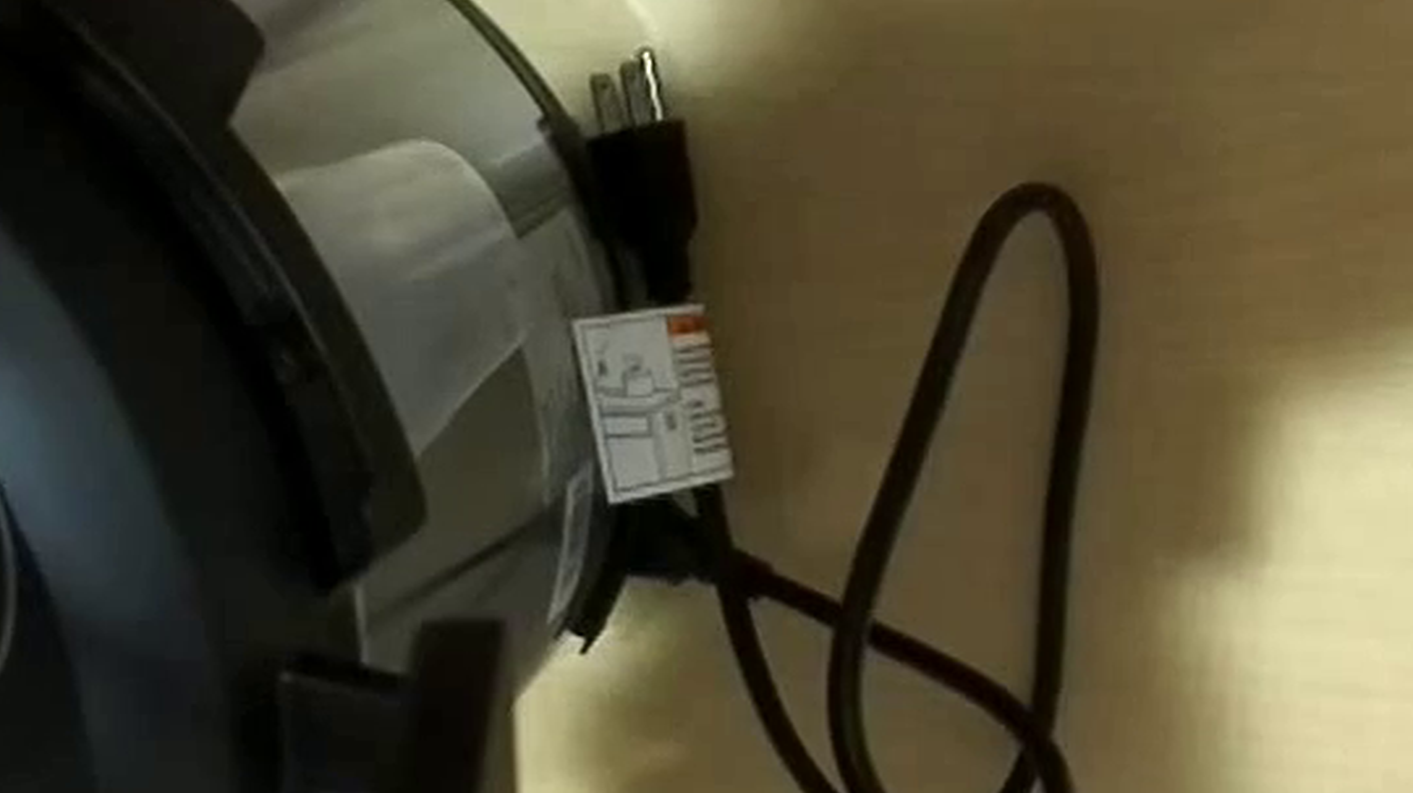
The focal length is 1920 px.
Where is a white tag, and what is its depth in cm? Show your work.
Pixel: (642, 352)
Edge pixels: (636, 311), (672, 491)
Size in pixels = √((672 - 636)² + (491 - 311)²) = 184 px
Actual size ≈ 4.5 cm
Distance = focal length × actual size / size in pixels = 1920 × 4.5 / 184 = 47.0 cm
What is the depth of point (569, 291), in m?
0.464
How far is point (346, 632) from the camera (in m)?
0.344
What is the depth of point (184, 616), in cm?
30.1
